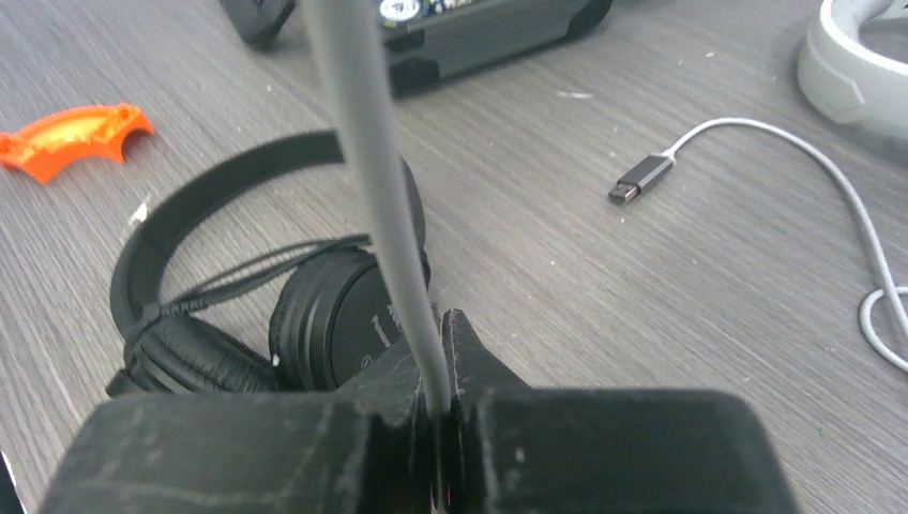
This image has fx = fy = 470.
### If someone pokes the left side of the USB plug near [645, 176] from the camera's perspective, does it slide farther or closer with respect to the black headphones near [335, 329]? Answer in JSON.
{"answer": "farther"}

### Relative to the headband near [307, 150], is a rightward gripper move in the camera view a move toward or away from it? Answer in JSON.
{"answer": "away from"}

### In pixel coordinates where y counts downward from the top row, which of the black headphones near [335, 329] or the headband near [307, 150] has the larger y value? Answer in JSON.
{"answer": "the black headphones"}

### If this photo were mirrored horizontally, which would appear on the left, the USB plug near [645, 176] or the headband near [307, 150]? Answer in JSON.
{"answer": "the USB plug"}

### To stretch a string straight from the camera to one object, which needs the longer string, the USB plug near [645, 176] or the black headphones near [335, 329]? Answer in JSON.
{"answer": "the USB plug"}

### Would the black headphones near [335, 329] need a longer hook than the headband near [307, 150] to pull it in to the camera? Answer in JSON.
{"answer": "no"}

